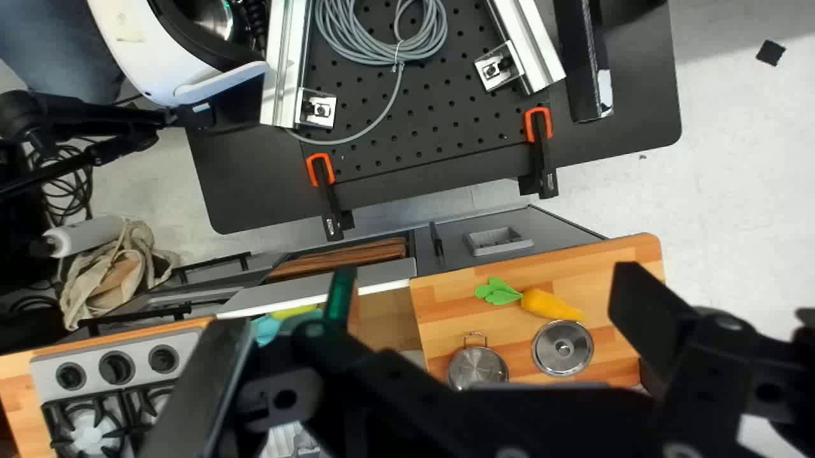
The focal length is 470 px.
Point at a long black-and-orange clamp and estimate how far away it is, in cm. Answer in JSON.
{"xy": [536, 183], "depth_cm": 56.3}
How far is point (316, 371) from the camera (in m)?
0.103
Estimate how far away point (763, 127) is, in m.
1.236
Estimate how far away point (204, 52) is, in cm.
43.6
